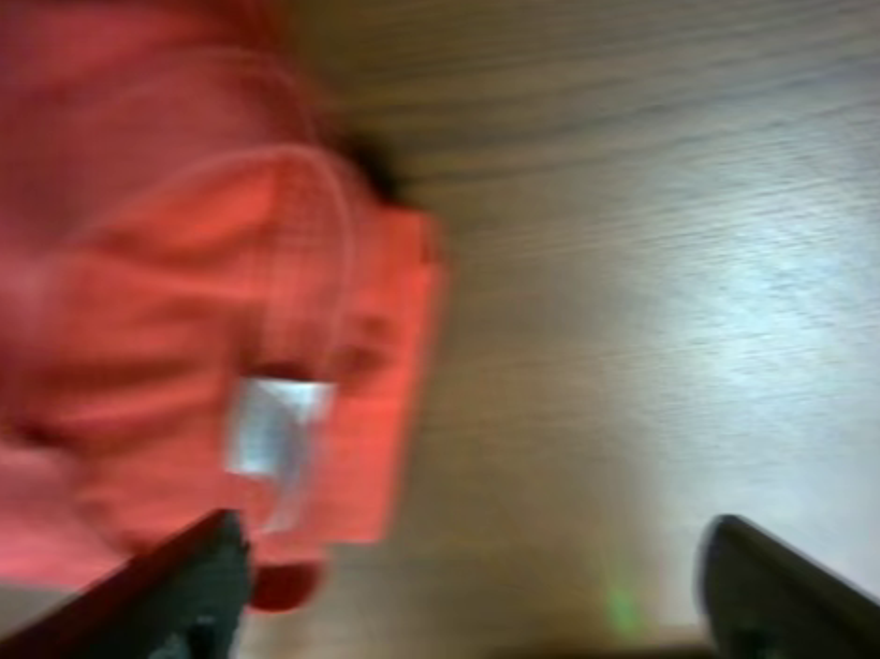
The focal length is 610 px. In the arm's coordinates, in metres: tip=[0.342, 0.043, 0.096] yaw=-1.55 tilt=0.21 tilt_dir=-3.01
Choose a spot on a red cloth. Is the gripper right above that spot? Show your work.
Red cloth: at (139, 248)
Where the gripper would land: (467, 224)
Offset right in the image ≈ -0.088 m
Offset up in the image ≈ 0.004 m
Image right, in the arm's axes = (cos(yaw), sin(yaw)) = (cos(-1.55), sin(-1.55)) = (0.021, -1.000)
Image up, in the arm's axes = (-sin(yaw), cos(yaw)) = (1.000, 0.021)
Move = offset right × image right + offset up × image up = -0.088 × (0.021, -1.000) + 0.004 × (1.000, 0.021) = (0.002, 0.088) m
Target = tip + move = (0.342, 0.043) + (0.002, 0.088) = (0.344, 0.131) m
Length of the move = √(0.002² + 0.088²) = 0.088 m
Lined up (within 0.02 m)? 0.088 ≥ 0.02, so no
